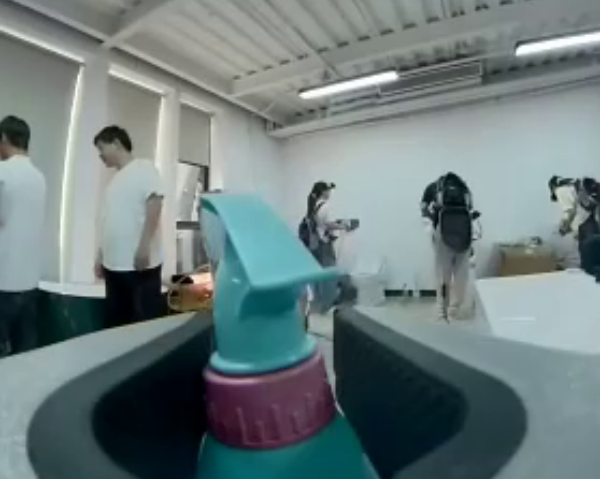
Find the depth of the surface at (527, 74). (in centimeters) 346.6cm.
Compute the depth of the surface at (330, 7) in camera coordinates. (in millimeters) 2407mm.
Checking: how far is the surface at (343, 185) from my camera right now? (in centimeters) 474.8cm.
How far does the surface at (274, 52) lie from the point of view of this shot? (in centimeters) 318.9cm.
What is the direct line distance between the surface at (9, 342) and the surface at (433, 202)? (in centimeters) 351.8cm.
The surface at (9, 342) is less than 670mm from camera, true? No.
